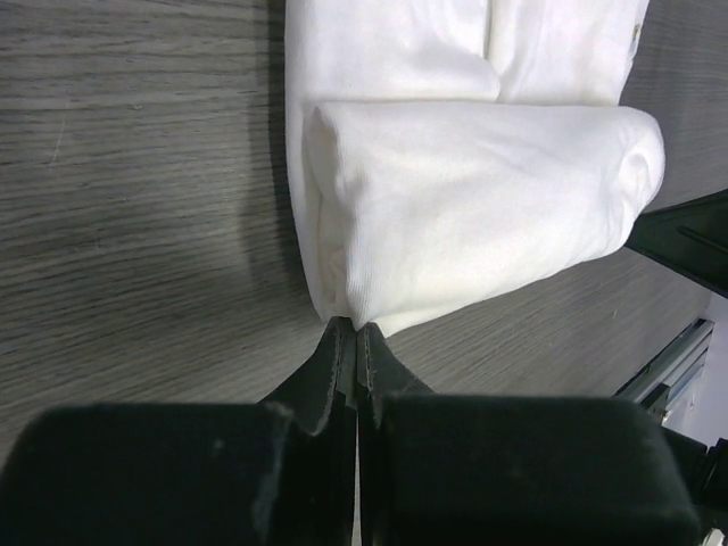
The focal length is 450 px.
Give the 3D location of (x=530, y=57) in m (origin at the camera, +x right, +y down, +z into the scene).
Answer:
(0.075, -0.099, 0.201)

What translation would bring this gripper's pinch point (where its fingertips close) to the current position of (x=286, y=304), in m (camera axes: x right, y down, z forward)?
(-0.024, -0.008, 0.006)

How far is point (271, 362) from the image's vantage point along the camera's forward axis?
157 mm

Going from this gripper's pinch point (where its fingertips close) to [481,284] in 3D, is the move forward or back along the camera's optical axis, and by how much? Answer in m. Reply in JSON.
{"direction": "forward", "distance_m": 0.025}

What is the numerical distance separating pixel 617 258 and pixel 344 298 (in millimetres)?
292

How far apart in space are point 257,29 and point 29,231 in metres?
0.08

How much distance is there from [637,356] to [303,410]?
18.85 inches

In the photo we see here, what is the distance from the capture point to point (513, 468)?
0.03m

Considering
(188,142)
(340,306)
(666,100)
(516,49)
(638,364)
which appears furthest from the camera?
(638,364)

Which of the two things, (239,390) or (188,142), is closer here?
(188,142)

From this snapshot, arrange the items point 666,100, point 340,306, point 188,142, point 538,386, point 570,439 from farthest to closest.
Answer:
point 666,100
point 538,386
point 340,306
point 188,142
point 570,439

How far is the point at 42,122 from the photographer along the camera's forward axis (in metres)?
0.10

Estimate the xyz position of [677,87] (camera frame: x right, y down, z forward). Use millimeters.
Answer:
(244, -148, 345)

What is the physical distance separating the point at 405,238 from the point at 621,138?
0.15 m

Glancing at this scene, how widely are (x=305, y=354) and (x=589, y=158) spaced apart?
158 millimetres

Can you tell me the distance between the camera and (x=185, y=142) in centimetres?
12.1

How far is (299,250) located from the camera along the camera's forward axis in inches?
6.05

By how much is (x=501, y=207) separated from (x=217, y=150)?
0.10 metres

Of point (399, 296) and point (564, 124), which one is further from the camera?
point (564, 124)

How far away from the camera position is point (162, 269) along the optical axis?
4.92 inches

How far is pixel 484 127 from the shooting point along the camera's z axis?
0.17m

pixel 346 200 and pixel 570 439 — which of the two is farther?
pixel 346 200

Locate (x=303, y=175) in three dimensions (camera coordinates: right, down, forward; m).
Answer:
(-0.019, -0.031, 0.140)

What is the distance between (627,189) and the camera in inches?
9.29

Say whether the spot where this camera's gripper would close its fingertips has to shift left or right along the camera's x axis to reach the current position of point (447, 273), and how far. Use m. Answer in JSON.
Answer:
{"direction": "right", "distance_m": 0.033}

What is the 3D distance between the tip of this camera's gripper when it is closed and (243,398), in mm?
45

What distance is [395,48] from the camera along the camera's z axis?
15.0cm
